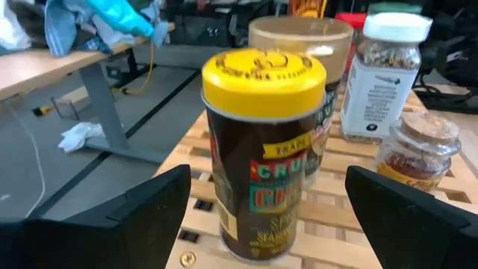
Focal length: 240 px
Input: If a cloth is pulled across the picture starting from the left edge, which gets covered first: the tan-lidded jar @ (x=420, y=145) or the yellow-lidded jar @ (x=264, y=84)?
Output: the yellow-lidded jar
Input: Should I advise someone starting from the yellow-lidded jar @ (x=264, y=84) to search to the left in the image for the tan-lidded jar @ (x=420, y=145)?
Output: no
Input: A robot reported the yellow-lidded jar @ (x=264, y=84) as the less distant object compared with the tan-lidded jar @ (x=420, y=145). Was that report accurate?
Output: yes
